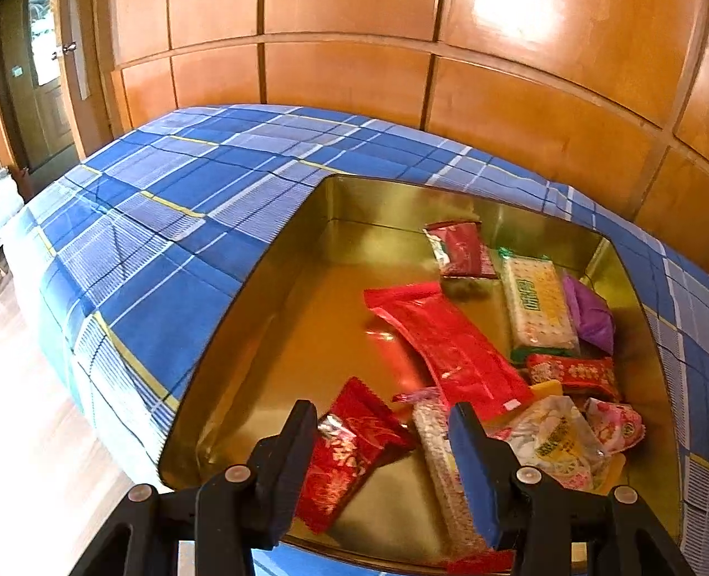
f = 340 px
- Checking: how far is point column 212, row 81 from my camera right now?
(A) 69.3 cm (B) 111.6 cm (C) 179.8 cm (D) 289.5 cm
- (A)
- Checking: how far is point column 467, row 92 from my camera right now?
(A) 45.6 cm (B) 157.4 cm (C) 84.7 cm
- (A)
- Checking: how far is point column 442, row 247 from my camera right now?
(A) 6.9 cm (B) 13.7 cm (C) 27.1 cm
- (C)
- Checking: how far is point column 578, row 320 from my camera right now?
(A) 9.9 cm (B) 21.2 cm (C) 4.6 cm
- (B)
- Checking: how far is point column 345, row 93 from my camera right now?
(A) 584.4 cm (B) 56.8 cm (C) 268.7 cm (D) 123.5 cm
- (B)
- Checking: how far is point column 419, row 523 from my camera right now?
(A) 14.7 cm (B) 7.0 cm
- (A)
